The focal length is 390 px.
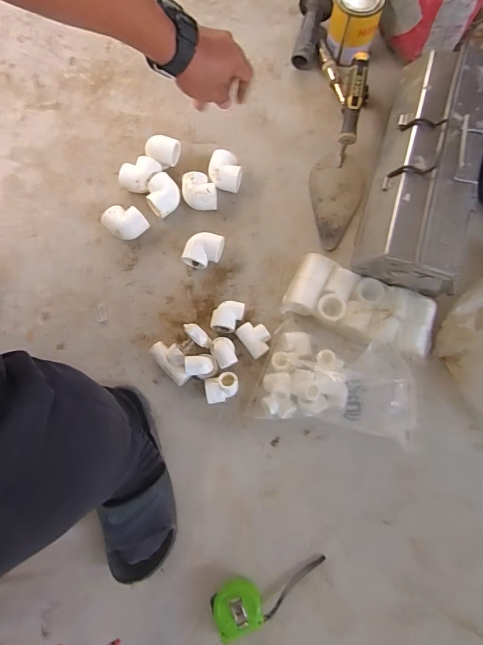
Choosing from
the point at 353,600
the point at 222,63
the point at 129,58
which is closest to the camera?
the point at 222,63

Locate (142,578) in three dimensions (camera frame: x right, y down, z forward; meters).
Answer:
(-0.139, 0.359, 0.550)

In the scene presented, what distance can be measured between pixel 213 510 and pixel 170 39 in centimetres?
60.6

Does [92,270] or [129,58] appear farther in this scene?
[129,58]

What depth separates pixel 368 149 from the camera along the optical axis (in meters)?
0.706

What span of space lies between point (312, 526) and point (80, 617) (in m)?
0.357

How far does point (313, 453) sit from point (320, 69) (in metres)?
0.701

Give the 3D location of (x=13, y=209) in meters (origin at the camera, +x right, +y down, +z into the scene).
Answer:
(-0.401, -0.199, 0.690)

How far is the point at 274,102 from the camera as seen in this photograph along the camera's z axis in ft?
2.418

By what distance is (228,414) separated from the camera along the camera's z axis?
61.4 centimetres

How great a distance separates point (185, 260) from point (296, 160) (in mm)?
278

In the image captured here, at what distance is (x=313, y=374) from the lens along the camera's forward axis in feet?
1.870

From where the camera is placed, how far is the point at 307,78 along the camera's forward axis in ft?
2.452

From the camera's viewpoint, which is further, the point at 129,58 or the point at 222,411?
the point at 129,58

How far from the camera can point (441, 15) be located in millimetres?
676

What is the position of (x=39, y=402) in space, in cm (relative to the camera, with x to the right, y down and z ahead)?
(-11.1, 4.4, 21.7)

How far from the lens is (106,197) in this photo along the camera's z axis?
69.7cm

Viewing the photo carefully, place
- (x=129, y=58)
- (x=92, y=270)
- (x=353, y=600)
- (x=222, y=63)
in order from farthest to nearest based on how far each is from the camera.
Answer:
(x=129, y=58) → (x=92, y=270) → (x=353, y=600) → (x=222, y=63)

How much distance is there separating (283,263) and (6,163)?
21.01 inches

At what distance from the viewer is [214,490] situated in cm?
59.8

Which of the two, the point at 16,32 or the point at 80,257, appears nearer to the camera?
the point at 80,257

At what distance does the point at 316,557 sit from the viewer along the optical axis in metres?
0.579

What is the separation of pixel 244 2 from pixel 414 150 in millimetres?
526
